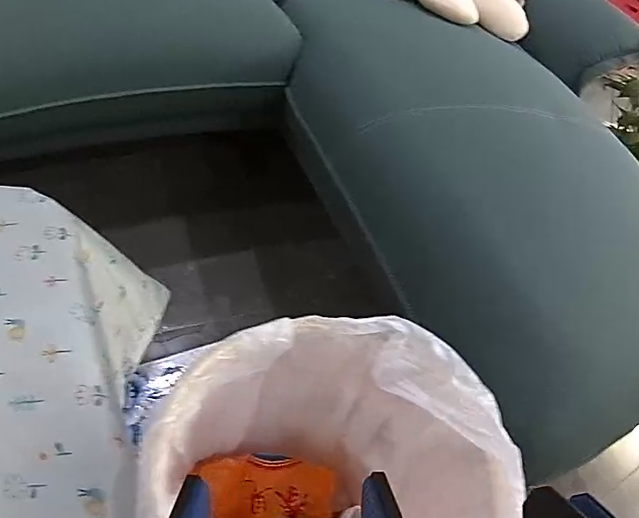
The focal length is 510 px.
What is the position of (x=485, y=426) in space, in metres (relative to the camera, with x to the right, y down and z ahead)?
(0.118, 0.114, 0.335)

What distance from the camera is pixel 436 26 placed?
0.99 meters

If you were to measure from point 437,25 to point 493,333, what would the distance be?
727 mm

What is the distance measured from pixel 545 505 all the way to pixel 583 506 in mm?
35

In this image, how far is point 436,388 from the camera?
0.36m

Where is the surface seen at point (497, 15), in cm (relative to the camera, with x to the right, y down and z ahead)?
(42.3, -59.6, 108.0)

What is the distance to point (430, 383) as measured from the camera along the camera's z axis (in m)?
0.36

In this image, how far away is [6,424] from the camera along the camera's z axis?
0.27m

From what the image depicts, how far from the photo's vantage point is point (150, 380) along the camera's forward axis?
0.56m

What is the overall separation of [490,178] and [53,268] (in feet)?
1.79

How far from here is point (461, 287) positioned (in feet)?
1.91

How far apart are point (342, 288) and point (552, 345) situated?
1.738ft

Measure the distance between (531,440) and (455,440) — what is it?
0.699 ft

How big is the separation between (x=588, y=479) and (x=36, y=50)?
130.8 centimetres

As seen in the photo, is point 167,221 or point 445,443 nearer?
point 445,443

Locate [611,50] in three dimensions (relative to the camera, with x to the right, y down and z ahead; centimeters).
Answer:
(77.0, -58.8, 112.9)

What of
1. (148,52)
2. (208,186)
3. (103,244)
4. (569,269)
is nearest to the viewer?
(103,244)

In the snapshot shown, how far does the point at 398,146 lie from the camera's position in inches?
27.22

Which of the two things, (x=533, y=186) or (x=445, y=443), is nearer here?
(x=445, y=443)

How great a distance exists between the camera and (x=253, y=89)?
848 millimetres

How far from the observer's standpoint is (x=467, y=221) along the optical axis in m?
0.61

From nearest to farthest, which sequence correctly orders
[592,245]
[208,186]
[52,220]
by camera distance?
1. [52,220]
2. [592,245]
3. [208,186]

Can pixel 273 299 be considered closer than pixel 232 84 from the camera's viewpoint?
No
